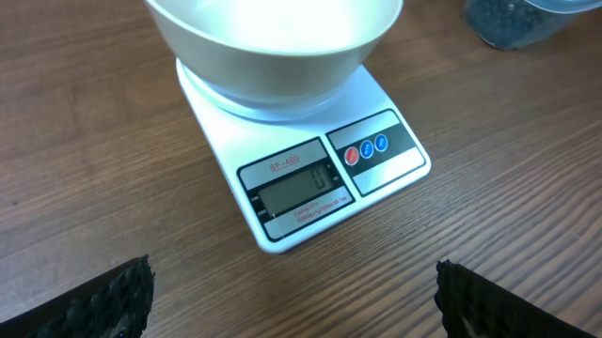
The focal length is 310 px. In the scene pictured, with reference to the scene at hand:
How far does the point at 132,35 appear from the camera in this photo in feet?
0.914

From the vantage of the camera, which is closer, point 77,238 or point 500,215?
point 77,238

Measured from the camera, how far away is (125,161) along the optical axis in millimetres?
222

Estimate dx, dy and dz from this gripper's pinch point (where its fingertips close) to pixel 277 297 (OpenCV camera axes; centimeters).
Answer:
(-1.5, 4.9, 10.2)

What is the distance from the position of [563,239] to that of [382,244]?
16.4cm

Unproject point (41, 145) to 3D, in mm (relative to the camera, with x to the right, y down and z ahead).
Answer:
(-187, -17, 217)

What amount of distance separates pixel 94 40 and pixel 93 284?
0.906ft

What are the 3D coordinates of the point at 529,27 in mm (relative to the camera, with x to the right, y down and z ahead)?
(243, -152, 322)

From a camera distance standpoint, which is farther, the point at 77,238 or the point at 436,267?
the point at 436,267

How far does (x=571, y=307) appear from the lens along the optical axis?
229mm

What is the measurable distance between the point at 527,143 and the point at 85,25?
43.3cm

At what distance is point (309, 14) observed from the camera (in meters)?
0.263

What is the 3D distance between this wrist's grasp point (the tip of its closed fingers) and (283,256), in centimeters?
11.8

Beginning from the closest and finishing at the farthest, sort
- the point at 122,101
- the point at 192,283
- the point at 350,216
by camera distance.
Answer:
the point at 192,283 < the point at 350,216 < the point at 122,101

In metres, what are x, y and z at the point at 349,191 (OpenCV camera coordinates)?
(0.035, 0.015, 0.221)

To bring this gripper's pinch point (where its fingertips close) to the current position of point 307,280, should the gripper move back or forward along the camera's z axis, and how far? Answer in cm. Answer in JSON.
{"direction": "forward", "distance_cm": 11.0}

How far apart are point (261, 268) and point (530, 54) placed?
1.323 feet

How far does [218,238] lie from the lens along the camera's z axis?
0.208 m

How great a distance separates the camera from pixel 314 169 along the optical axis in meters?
0.220

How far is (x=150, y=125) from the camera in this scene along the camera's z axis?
0.785 ft

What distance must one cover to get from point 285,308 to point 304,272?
26mm

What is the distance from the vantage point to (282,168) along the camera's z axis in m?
0.215

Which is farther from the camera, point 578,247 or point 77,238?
point 578,247

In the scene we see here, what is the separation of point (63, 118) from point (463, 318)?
0.281 m

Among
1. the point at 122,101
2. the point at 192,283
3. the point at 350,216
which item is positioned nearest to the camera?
the point at 192,283

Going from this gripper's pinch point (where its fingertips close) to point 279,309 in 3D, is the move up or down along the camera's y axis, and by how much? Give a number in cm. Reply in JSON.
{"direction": "down", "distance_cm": 5.6}

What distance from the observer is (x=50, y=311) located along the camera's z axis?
6.1 cm
